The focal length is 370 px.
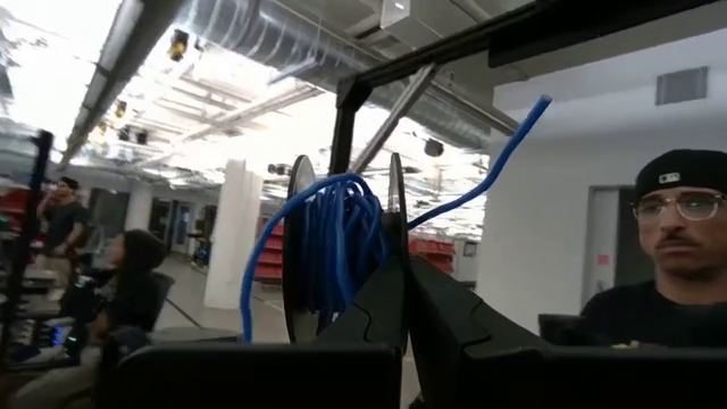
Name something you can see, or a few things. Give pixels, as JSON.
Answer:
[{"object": "blue cord", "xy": [336, 245]}]

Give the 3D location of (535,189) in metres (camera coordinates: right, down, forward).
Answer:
(1.615, -0.175, 3.484)

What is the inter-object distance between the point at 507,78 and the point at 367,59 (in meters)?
1.538

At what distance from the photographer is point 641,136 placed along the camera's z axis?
2941 mm

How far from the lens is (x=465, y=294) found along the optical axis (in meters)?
0.077

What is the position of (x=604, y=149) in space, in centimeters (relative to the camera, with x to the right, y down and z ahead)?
(204.7, -49.8, 312.0)

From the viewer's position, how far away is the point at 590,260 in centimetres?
315.2

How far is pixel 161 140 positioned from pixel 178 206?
90.9cm

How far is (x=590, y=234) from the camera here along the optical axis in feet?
10.397

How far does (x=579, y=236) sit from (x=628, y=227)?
14.36 inches

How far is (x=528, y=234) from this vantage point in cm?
350.2

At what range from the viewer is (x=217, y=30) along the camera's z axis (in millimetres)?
2362

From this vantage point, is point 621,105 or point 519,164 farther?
point 519,164

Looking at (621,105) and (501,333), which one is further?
(621,105)

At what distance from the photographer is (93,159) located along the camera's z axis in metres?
4.634

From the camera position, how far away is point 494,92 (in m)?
3.796

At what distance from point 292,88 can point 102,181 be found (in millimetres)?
2902

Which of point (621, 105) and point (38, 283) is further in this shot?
point (621, 105)
